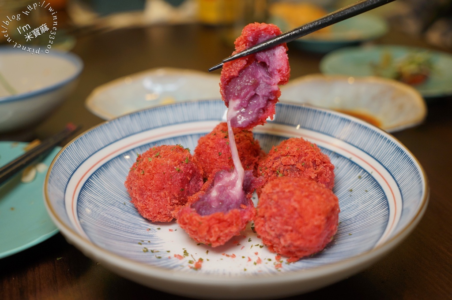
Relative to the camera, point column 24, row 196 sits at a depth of 12.2 inches.
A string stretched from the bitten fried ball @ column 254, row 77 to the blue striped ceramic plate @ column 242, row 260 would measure 3.7 inches.
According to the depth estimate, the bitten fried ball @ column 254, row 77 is 10.9 inches from the camera.
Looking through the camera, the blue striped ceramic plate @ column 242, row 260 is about 10.5 inches away.
